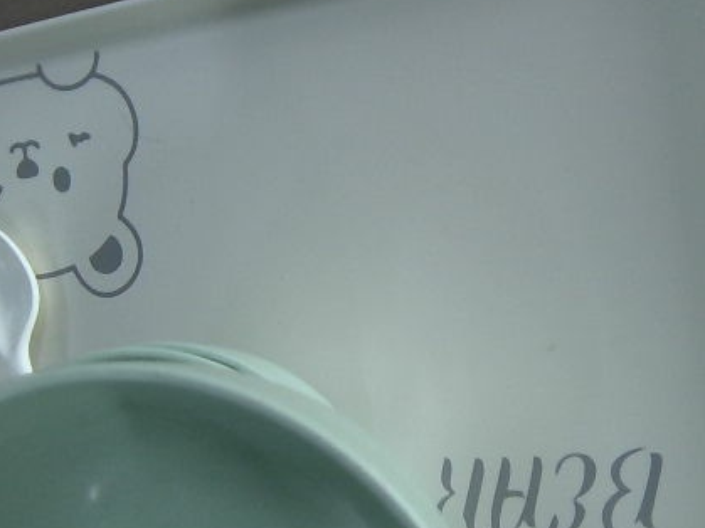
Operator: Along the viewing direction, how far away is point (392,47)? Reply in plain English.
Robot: Point (392,47) sits about 27.6 cm away.
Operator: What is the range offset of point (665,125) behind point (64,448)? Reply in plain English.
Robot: About 4.5 cm.
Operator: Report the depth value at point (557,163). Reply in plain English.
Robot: It's about 25.6 cm away.
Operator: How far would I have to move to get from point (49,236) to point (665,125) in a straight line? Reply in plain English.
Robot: ~24.5 cm
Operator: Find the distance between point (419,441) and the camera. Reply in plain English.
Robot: About 27.8 cm.
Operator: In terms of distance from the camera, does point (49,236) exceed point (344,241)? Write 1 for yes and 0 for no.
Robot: 1
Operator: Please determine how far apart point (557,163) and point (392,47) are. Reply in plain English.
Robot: About 7.2 cm.
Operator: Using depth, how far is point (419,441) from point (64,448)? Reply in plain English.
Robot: ~12.5 cm
